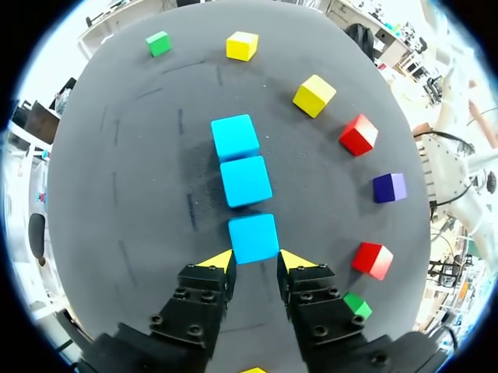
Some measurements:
- With the red cube located at (359, 136) as reference, answer right or left: where is the blue cube located at (253, 233) in the image? Answer in JSON.
- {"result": "left"}
- If the camera stays put, does the purple cube located at (390, 186) need to go right or left to end up horizontally centred? Answer in JSON.
- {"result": "left"}
- If you start at the blue cube located at (253, 233) and move toward the red cube located at (359, 136) in the picture, do you go down or up? Answer in JSON.
- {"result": "up"}
- The purple cube located at (390, 186) is fixed in place; which horizontal direction should the yellow cube located at (315, 92) be shifted to reach it? Answer in JSON.
- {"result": "right"}
- What vertical direction in the picture is the purple cube located at (390, 186) from the yellow cube located at (315, 92), up or down? Answer in JSON.
- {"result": "down"}
- Is the blue cube located at (253, 233) narrow enough to go between the gripper's fingers at their full opening of 4 centimetres? Answer in JSON.
- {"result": true}
